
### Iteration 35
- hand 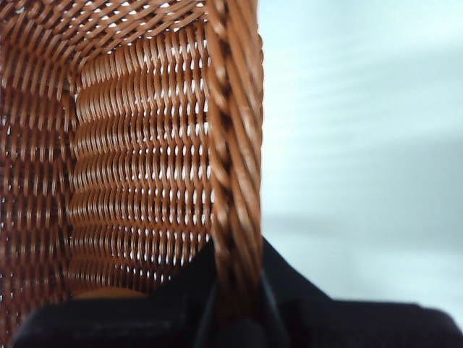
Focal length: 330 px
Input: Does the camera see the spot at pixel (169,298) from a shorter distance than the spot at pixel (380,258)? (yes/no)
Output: yes
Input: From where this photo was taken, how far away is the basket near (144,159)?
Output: 19.8 centimetres

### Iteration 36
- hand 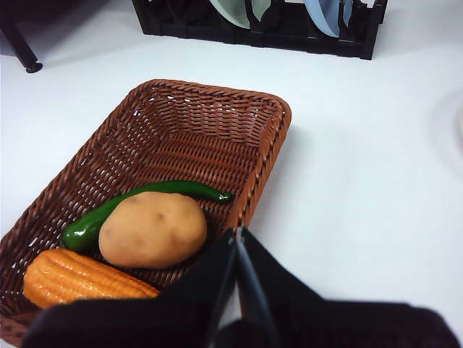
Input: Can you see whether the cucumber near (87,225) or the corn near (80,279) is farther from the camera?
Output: the cucumber

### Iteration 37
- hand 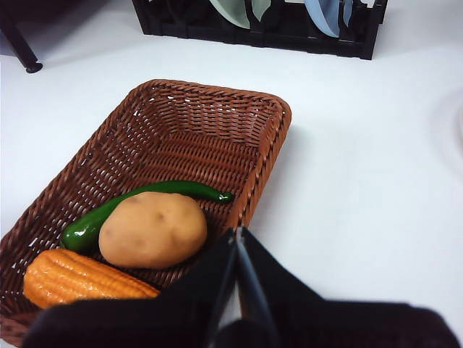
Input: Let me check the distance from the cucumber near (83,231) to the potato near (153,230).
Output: 7.5 centimetres
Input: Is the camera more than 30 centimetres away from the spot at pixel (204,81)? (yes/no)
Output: yes

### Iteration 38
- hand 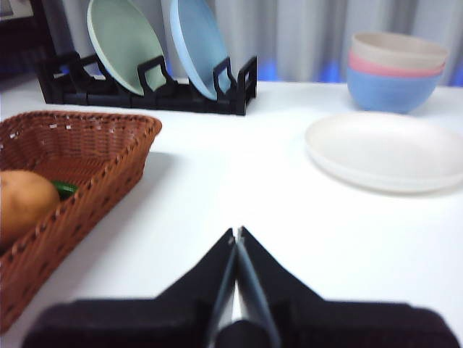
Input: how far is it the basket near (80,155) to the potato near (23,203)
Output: 17.0 centimetres
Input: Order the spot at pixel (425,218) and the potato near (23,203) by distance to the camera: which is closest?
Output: the potato near (23,203)
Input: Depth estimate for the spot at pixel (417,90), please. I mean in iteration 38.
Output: 50.2 centimetres
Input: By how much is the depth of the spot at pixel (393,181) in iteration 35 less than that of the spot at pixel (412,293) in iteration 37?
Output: 6.0 centimetres
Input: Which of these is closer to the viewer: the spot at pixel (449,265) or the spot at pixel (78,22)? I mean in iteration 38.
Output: the spot at pixel (449,265)
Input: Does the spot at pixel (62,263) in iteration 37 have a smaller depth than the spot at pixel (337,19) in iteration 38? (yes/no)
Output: yes
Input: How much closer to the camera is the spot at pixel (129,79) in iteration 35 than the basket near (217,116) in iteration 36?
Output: 17.1 centimetres
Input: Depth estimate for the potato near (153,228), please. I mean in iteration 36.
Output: 25.9 centimetres
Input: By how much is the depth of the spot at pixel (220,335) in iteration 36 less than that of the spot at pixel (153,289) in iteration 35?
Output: 9.7 centimetres
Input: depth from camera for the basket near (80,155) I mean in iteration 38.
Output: 41.2 centimetres
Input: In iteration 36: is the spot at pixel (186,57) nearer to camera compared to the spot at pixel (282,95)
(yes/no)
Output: no
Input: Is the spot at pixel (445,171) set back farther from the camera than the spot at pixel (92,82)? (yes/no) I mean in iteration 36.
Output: no
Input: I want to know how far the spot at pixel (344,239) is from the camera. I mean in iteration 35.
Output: 22.9 centimetres
